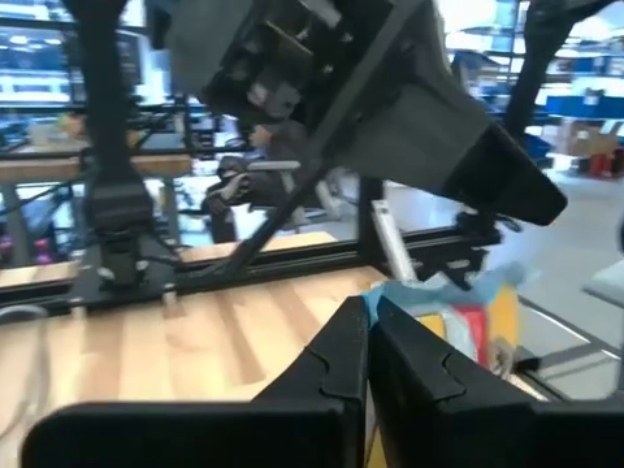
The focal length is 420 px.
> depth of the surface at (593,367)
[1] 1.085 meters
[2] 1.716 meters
[2]
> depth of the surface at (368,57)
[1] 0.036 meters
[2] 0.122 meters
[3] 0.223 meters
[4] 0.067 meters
[2]
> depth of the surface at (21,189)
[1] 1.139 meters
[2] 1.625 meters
[2]
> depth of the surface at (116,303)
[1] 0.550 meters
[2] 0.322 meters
[1]
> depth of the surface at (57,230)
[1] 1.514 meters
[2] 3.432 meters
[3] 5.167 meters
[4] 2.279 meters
[4]
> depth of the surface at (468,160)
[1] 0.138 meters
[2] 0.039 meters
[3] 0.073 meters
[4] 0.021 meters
[1]
